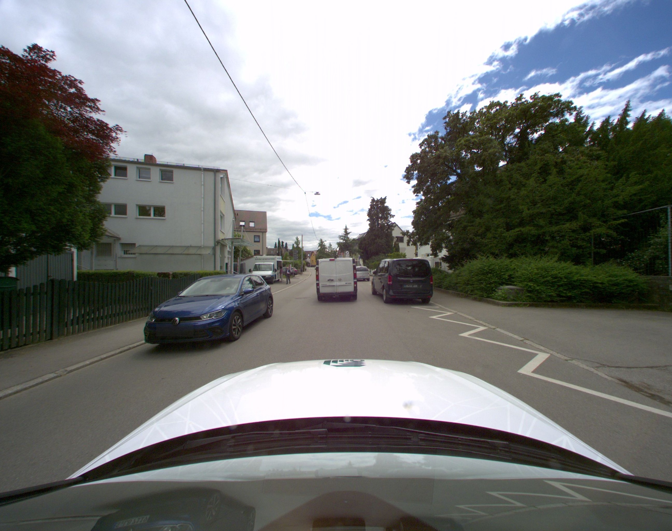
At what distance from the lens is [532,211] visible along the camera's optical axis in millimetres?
10402

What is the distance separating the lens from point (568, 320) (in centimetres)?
645

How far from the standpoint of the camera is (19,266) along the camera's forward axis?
536 cm

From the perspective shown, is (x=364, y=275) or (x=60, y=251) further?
(x=364, y=275)

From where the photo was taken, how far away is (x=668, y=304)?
27.1 ft

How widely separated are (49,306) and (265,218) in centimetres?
4755

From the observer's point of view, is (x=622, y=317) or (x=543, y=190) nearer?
(x=622, y=317)

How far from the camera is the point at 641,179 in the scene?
1111 cm

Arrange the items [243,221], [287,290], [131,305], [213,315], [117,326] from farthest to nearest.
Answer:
[243,221] → [287,290] → [131,305] → [117,326] → [213,315]

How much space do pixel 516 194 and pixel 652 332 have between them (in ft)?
23.0

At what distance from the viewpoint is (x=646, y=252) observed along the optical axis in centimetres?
1119

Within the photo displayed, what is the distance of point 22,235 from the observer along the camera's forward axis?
482cm

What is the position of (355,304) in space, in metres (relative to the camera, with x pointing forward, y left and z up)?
(10.16, -0.58, -1.59)

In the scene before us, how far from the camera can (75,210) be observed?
5710 millimetres

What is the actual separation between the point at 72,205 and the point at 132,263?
14797 mm

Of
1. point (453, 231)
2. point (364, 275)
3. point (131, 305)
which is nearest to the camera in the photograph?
point (131, 305)

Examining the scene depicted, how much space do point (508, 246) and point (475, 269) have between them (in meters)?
4.46

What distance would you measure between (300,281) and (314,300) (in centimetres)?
1766

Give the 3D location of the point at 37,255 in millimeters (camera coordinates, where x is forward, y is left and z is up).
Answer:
(5378, 6480, 173)

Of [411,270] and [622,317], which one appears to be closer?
[622,317]

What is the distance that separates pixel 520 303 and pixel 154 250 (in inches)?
811

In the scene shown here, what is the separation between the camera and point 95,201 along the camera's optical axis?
6.54 m

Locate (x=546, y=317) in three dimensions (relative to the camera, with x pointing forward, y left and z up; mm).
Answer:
(6892, -5654, -1436)
